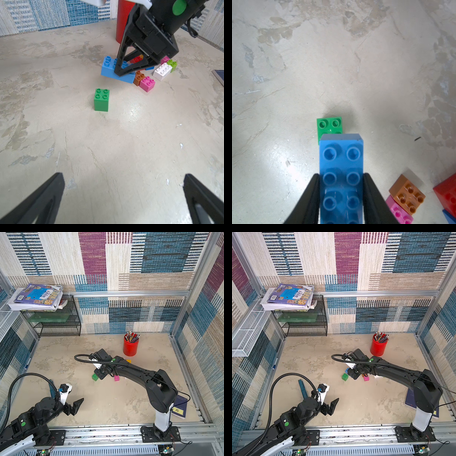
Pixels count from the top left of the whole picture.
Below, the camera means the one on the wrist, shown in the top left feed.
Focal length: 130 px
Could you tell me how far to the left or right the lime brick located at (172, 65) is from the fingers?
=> 15.2 cm right.
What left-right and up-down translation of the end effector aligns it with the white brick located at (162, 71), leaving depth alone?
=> 11.4 cm right, 0.9 cm up.
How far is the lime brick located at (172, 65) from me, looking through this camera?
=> Roughly 40.5 cm.
